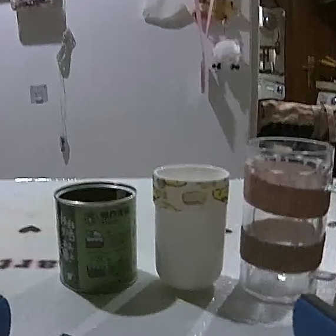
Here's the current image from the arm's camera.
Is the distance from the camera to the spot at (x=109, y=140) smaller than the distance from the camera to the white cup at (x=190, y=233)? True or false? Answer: false
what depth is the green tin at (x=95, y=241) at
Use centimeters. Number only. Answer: 34.8
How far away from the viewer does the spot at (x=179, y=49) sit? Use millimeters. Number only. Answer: 1279
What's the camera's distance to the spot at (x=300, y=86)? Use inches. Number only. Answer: 132.6
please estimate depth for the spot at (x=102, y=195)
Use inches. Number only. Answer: 15.4
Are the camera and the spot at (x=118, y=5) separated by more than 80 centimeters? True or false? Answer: true
